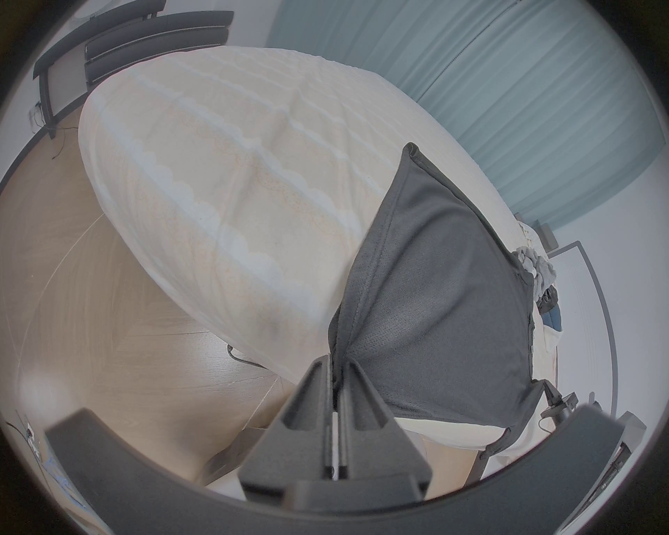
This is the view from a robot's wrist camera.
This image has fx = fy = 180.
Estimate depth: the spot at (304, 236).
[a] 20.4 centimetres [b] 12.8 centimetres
[b]
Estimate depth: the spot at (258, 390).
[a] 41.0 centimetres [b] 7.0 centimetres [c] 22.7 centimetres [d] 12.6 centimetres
[a]
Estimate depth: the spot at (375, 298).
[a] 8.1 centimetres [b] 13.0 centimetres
[b]
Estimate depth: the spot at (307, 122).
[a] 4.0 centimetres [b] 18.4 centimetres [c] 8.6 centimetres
[b]
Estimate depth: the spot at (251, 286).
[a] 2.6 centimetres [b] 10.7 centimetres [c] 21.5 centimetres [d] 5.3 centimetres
[b]
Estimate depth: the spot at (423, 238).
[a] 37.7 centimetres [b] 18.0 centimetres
[b]
